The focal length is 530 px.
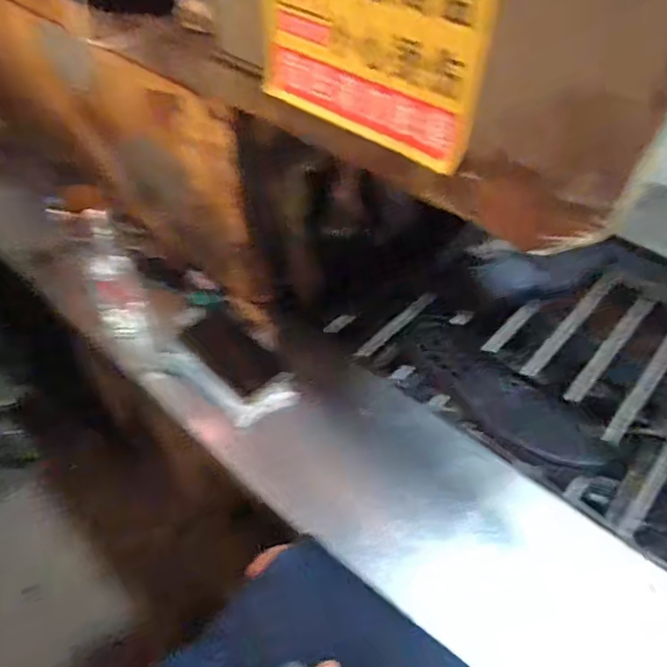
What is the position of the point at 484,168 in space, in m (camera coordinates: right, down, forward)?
(0.109, -0.119, 0.382)

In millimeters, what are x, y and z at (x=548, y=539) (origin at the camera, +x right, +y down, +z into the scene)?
(236, 226, 580)

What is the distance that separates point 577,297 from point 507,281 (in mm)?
127

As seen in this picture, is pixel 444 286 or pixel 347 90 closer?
pixel 347 90

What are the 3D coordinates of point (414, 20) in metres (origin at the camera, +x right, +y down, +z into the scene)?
(0.055, -0.213, 0.360)

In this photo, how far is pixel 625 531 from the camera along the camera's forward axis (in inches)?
23.78

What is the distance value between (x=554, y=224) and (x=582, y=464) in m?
0.394

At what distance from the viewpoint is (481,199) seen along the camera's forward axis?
0.398 m

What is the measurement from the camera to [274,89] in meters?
0.476

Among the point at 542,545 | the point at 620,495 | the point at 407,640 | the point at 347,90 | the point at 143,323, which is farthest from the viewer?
the point at 143,323

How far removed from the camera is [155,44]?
22.85 inches

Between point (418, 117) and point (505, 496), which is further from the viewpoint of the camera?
point (505, 496)

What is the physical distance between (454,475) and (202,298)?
1.412 feet

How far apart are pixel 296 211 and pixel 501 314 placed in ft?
1.136

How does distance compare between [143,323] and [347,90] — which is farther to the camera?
[143,323]

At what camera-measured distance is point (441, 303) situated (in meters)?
0.799

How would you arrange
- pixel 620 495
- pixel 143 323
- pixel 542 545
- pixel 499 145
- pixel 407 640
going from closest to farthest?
pixel 499 145 → pixel 407 640 → pixel 542 545 → pixel 620 495 → pixel 143 323

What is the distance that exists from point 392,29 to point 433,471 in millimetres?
484

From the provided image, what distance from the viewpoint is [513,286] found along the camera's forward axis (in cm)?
80.9

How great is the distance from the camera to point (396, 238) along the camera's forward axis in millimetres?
782

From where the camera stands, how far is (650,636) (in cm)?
50.9

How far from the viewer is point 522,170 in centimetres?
36.5

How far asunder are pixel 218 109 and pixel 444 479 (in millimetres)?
502
